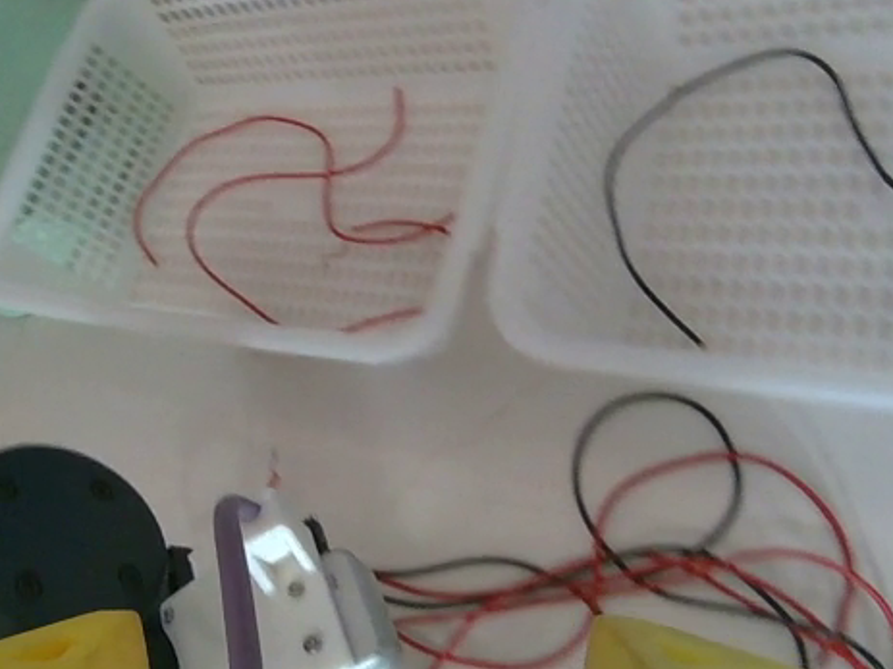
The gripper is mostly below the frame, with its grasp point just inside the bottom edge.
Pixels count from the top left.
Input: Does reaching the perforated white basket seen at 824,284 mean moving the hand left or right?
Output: right
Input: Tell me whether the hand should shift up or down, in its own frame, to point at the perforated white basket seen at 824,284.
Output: down
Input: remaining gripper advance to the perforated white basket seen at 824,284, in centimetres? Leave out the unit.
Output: 29.1
